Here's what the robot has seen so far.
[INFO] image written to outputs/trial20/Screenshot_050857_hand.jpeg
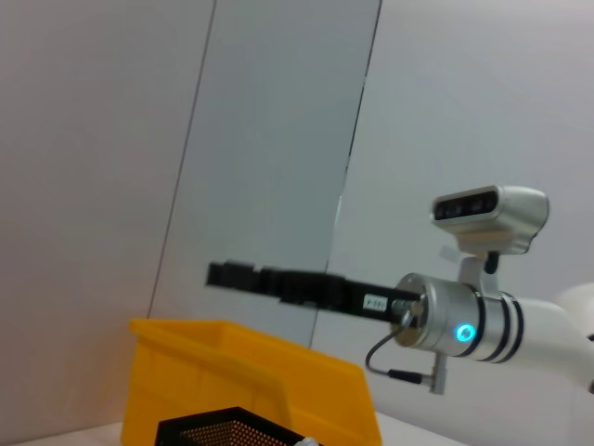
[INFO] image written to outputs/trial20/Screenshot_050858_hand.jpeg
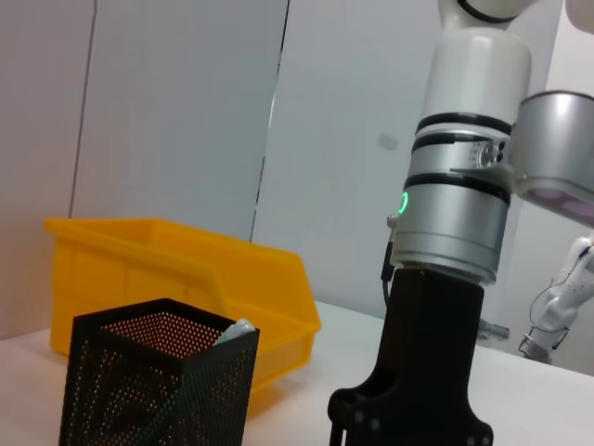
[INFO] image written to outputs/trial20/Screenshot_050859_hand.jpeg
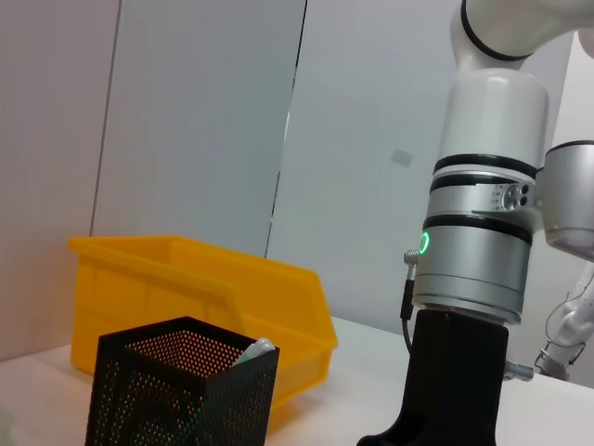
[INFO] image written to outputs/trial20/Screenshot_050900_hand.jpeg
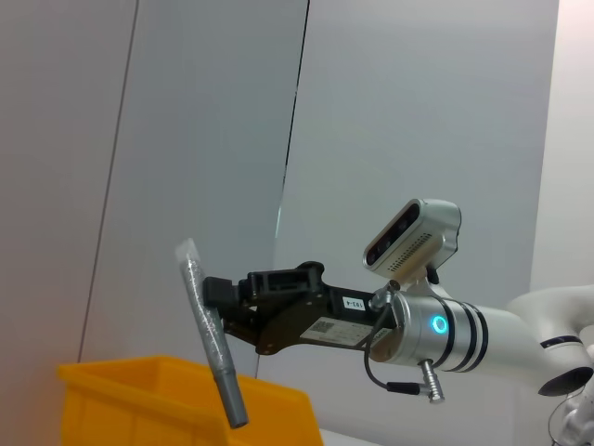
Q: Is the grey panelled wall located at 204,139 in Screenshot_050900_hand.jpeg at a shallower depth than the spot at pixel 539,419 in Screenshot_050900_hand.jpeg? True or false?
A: true
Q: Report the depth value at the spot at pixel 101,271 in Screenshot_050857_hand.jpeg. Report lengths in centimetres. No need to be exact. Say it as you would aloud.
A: fifty-five centimetres
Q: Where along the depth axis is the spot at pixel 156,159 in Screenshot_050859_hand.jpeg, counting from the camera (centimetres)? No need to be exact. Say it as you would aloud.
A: sixty-six centimetres
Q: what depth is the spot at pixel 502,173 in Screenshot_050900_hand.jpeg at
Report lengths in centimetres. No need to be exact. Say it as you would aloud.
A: eighty-six centimetres
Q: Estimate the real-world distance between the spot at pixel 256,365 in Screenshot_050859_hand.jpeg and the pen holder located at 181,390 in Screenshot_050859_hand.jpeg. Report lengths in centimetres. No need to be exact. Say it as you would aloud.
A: five centimetres
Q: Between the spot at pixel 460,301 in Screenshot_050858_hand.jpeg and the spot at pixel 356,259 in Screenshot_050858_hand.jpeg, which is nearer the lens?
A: the spot at pixel 460,301 in Screenshot_050858_hand.jpeg
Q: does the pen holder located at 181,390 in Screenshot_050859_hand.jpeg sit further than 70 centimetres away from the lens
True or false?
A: false
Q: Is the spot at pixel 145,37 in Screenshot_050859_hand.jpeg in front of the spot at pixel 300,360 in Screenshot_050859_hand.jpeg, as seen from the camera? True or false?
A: false
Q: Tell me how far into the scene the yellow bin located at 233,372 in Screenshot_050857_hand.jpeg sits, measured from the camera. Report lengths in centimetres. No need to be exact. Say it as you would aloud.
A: forty-seven centimetres
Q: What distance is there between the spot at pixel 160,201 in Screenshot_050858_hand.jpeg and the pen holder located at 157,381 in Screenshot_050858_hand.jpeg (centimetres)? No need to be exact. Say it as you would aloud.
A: forty-six centimetres
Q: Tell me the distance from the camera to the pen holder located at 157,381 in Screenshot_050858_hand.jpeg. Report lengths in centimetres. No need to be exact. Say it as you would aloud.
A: twenty-seven centimetres
